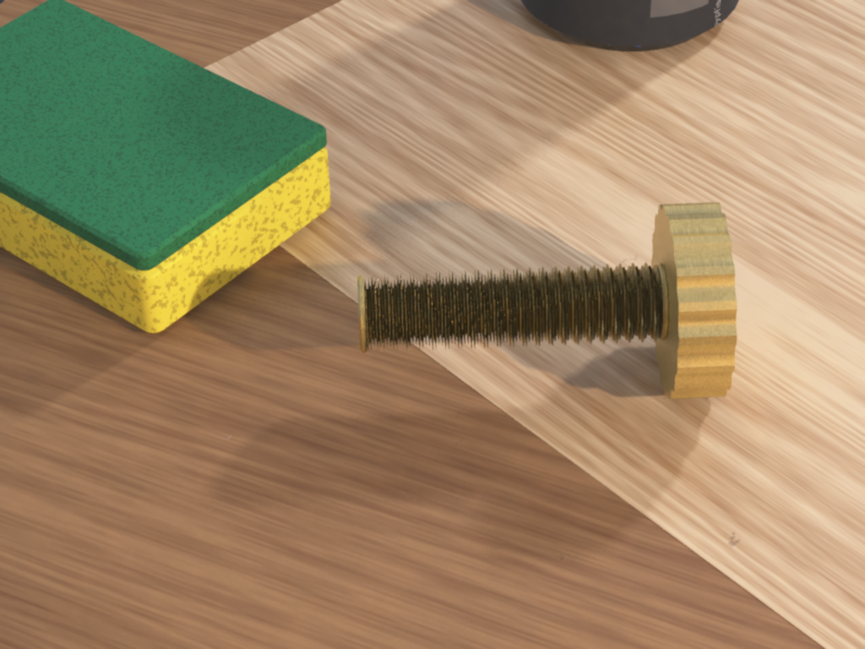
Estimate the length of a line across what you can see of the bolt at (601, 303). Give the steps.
Actual size ~ 9.0 cm
Opposite edges: (358, 314), (735, 298)
Size in pixels = sqrt((735 - 358)**2 + (314 - 298)**2) = 377 px
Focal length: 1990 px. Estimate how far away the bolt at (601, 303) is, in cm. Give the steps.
Depth = focal length * actual size / size in pixels = 1990 * 9.0 / 377 = 47.5 cm
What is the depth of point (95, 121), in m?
0.544
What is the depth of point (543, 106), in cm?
59.4
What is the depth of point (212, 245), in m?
0.520
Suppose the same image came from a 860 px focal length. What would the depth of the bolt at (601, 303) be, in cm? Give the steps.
Depth = focal length * actual size / size in pixels = 860 * 9.0 / 377 = 20.5 cm
